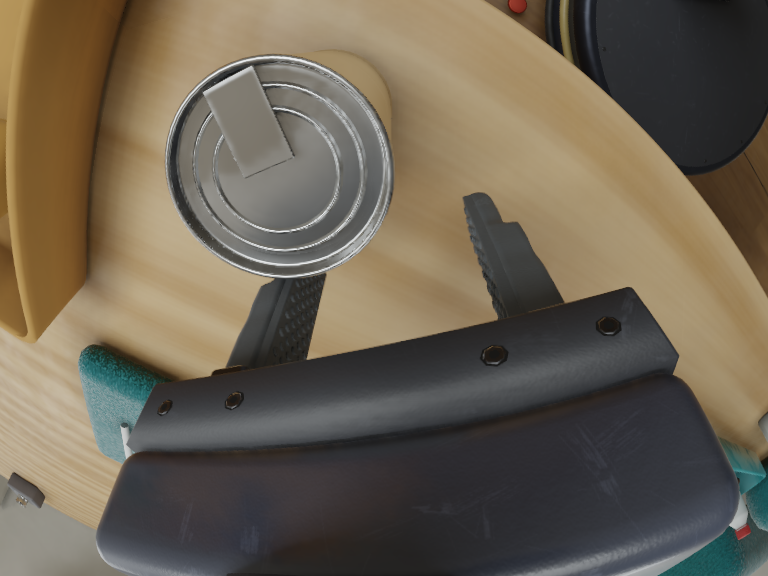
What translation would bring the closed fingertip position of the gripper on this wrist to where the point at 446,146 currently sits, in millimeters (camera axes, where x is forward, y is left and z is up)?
(20, -28, 48)

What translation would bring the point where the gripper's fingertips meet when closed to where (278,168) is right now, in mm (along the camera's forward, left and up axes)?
(-69, 28, 8)

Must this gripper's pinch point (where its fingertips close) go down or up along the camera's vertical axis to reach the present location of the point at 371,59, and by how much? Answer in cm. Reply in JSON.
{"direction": "up", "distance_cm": 8.2}

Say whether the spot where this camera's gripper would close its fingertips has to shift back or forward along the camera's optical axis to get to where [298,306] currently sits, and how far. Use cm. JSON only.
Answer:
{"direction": "back", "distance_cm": 2.8}

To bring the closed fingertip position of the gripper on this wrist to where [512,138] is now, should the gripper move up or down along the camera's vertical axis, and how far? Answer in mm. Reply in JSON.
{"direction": "up", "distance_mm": 52}

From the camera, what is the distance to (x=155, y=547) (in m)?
0.045

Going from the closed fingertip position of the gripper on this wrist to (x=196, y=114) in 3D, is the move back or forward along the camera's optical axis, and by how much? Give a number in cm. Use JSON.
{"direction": "back", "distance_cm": 7.8}

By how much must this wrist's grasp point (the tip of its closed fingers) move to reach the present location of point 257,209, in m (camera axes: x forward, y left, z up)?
(-0.062, 0.035, -0.001)

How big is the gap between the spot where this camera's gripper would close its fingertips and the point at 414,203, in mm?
46

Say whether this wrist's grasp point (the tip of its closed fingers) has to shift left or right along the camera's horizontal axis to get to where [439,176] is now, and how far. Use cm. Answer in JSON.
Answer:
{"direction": "right", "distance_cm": 2.5}

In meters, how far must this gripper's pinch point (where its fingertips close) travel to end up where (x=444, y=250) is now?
0.063

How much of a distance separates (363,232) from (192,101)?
53 millimetres

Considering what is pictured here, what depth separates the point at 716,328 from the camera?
0.804 feet

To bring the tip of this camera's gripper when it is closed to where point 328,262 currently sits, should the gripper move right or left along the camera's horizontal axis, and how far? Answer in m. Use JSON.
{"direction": "left", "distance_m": 0.017}

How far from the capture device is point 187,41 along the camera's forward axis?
0.140m

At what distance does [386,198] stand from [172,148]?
0.054 meters

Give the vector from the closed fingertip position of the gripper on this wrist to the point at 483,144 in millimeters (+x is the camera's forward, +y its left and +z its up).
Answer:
(18, -46, 49)

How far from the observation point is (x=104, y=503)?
57.4 cm

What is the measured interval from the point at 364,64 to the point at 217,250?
9.3 cm

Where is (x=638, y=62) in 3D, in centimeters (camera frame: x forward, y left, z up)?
(49.5, -45.9, 40.7)
